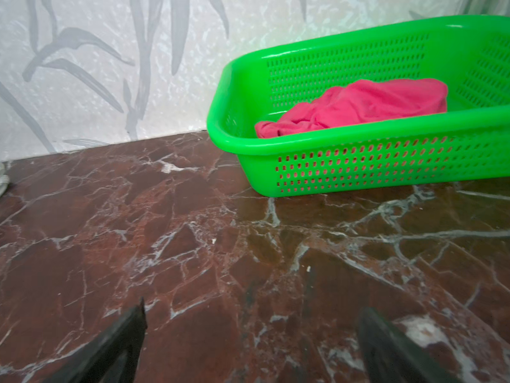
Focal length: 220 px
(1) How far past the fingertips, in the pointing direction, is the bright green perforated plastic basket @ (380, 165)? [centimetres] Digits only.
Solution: 13.4
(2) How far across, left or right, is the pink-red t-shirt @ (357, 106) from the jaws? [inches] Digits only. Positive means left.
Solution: -5.4
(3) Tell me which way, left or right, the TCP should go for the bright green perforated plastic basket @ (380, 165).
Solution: right
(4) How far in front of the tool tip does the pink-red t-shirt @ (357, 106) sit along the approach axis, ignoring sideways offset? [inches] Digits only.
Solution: 8.6
